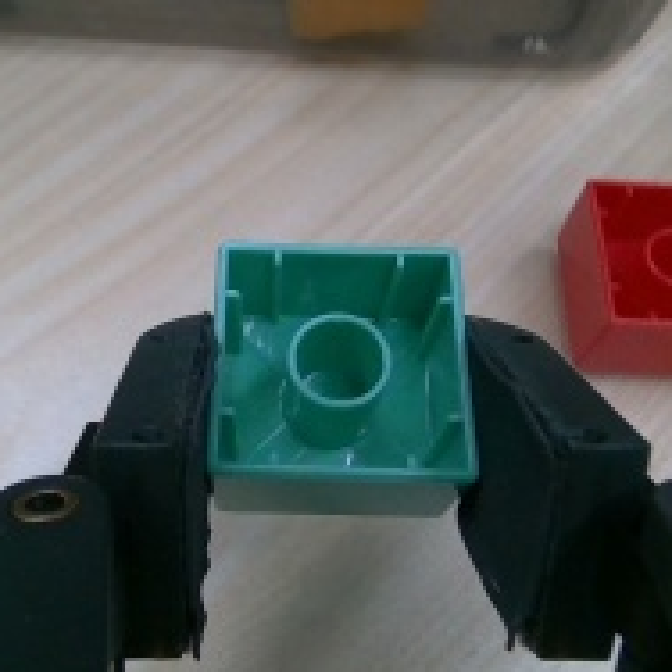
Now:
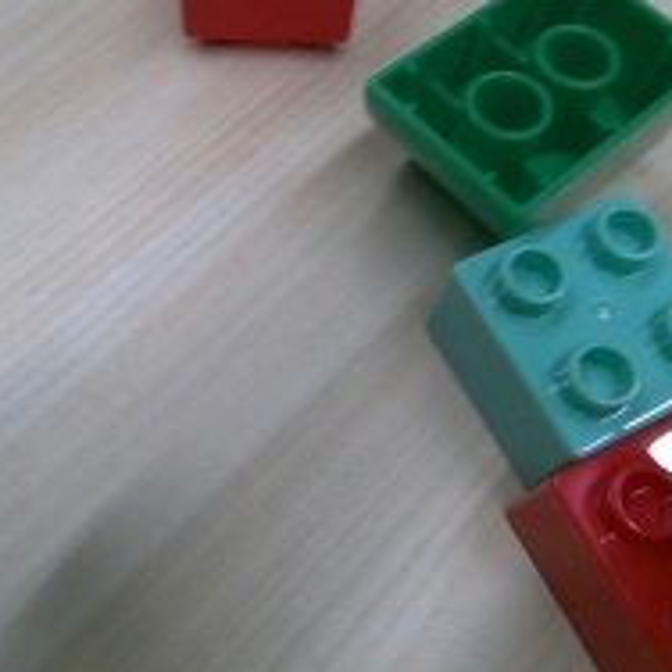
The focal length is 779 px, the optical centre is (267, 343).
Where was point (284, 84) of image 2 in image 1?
[668, 413]
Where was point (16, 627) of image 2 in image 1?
out of view
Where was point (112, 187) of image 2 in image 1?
hidden
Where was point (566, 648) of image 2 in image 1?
out of view
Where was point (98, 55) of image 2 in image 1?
hidden
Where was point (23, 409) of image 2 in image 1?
out of view
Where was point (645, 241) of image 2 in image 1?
out of view
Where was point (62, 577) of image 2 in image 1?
out of view
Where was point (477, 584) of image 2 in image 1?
out of view
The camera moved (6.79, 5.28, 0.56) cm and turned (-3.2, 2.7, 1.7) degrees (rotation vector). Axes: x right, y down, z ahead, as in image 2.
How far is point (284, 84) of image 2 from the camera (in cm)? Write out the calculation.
Same point in image 1: (668, 413)
Lens distortion: small
With the camera's turn undone = (668, 413) rotated by (3.2, -2.7, -1.7) degrees = (623, 357)
Shift in x = 623 - 284 = 339 px
Pixels from centre = 623 - 267 = 356 px
Depth = (focal length * move right - pixels from centre * move ahead) / shift = (779 * 6.79 - 356 * 0.56) / 339 = (5289.41 - 199.36) / 339 = 5090.05 / 339 = 15.0 cm
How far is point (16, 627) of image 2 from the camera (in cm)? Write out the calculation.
Same point in image 1: out of view, so can't triangulate
Depth ≈ 10.8 cm
